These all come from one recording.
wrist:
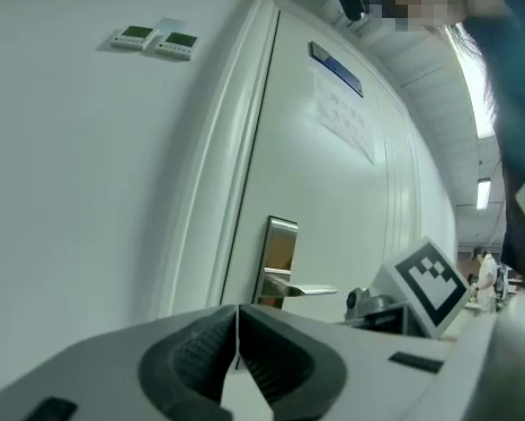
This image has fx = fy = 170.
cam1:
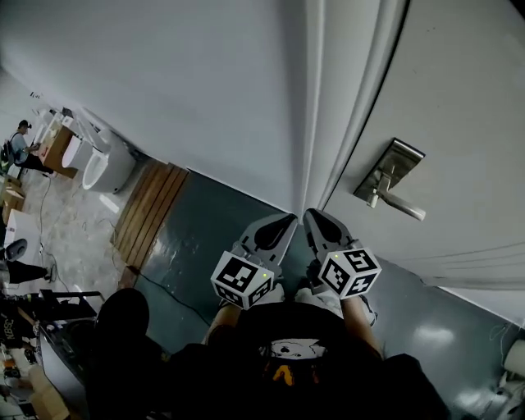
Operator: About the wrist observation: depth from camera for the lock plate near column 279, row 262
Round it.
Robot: About 33 centimeters
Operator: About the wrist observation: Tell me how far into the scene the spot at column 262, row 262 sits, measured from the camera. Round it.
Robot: About 31 centimeters
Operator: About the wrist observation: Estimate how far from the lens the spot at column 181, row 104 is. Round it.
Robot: About 27 centimeters
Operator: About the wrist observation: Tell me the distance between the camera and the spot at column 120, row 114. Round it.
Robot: About 21 centimeters
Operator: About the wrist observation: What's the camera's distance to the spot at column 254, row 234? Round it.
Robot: About 32 centimeters
